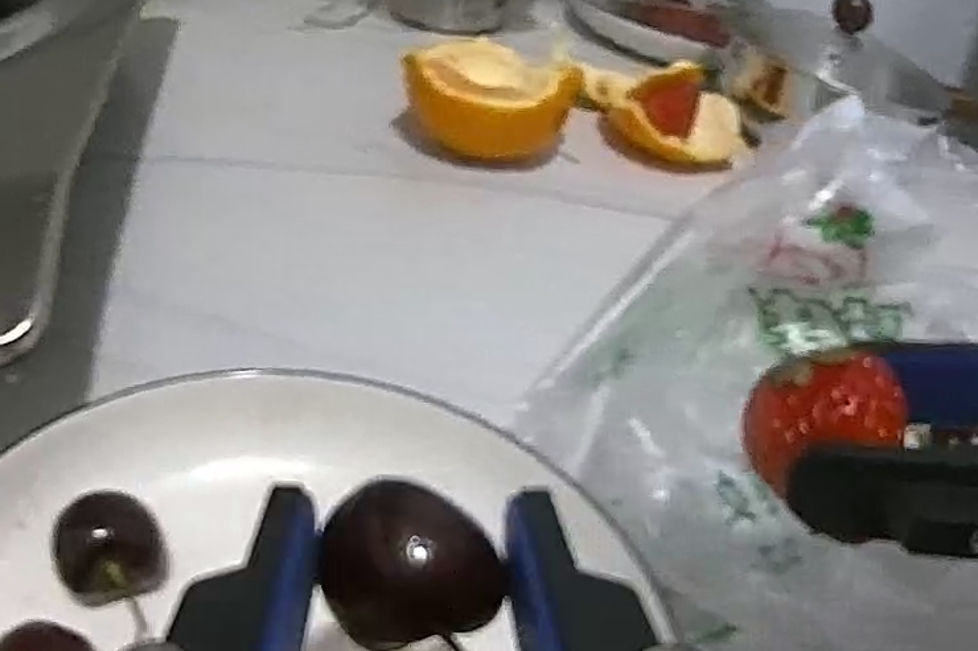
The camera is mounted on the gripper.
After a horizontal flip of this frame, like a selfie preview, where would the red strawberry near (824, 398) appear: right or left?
left

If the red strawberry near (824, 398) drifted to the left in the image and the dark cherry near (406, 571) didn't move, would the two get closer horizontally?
yes

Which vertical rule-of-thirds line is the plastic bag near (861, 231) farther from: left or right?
left

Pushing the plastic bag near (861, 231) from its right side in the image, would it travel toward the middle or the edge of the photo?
the middle

